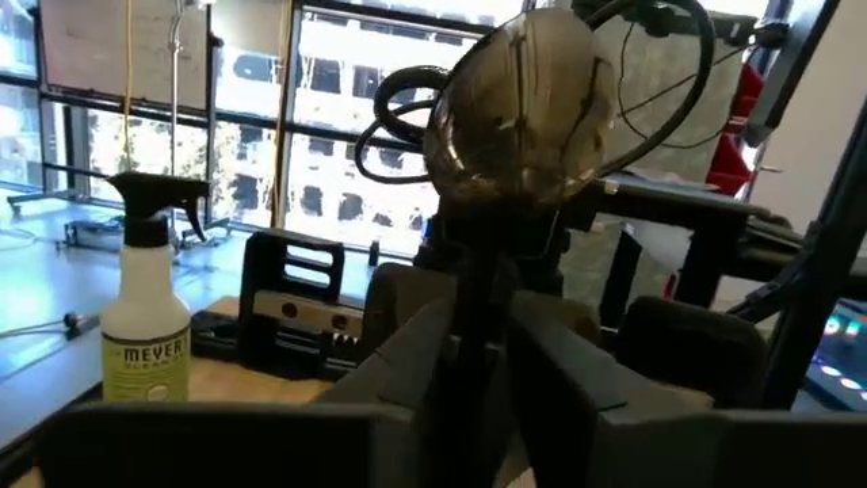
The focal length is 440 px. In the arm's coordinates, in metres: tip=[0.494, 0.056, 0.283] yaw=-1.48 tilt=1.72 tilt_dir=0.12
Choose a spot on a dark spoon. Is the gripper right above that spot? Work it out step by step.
Dark spoon: pixel (522, 100)
Going straight down, the gripper lands at: (478, 324)
Offset right in the image ≈ 0.001 m
Offset up in the image ≈ 0.001 m
Image right, in the arm's axes = (cos(yaw), sin(yaw)) = (cos(-1.48), sin(-1.48)) = (0.091, -0.996)
Image up, in the arm's axes = (-sin(yaw), cos(yaw)) = (0.996, 0.091)
Move = offset right * image right + offset up * image up = 0.001 * (0.091, -0.996) + 0.001 * (0.996, 0.091) = (0.001, -0.001) m
Goal = tip + move = (0.494, 0.056) + (0.001, -0.001) = (0.495, 0.055) m
Length of the move = sqrt(0.001^2 + (-0.001)^2) = 0.001 m
Lined up (within 0.02 m)? 0.001 < 0.02, so yes
